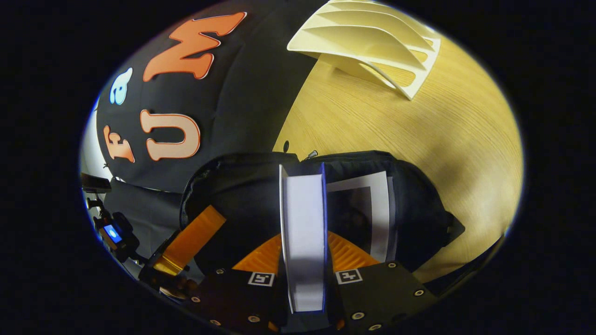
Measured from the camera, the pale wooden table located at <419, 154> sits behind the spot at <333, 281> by 96 mm.
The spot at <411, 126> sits 164 mm from the camera.
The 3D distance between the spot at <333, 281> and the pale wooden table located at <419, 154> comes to 200 mm.
